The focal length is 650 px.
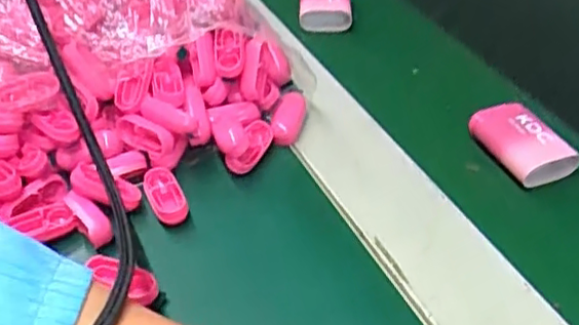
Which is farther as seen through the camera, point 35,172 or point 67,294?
point 35,172

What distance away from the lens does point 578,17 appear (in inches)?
23.73

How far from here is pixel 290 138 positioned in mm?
350

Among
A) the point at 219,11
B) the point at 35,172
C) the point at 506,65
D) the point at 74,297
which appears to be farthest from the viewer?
the point at 506,65

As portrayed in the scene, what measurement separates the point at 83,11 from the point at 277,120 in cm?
11.6

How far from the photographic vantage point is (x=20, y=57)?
32.1 centimetres

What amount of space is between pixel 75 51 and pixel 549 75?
0.472m

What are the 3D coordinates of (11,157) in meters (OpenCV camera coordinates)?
(-0.134, -0.003, 0.309)

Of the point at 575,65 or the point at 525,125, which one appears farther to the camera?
the point at 575,65

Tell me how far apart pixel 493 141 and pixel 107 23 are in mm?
207

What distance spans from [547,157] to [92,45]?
0.231 m

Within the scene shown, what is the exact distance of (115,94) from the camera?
1.082 feet

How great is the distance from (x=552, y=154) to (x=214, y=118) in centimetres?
17.1

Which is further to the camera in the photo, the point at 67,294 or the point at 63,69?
the point at 63,69

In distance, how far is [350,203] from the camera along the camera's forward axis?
31.1 centimetres

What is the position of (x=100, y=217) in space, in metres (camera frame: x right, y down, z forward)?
(-0.086, 0.025, 0.292)

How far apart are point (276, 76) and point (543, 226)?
41.4cm

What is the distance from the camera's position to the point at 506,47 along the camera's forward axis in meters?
0.604

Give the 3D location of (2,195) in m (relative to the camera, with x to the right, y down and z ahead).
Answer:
(-0.133, 0.015, 0.295)

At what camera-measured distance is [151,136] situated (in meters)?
0.325

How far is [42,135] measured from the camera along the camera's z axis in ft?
1.036

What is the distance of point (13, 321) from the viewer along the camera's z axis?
0.181 meters

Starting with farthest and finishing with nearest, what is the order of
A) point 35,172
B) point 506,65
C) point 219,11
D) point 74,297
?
1. point 506,65
2. point 219,11
3. point 35,172
4. point 74,297
